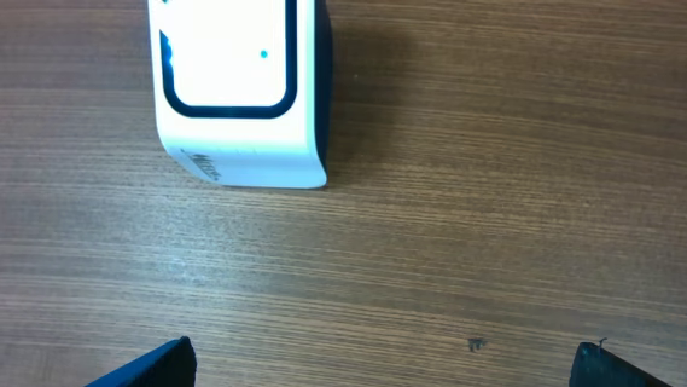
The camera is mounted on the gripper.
Relative to where the jaws point in the wrist view, the scanner at pixel (236, 90) is five centimetres up.
The range from the camera to the scanner at pixel (236, 90) is twenty centimetres.
The lateral correction needed for the scanner at pixel (236, 90) is to the left.
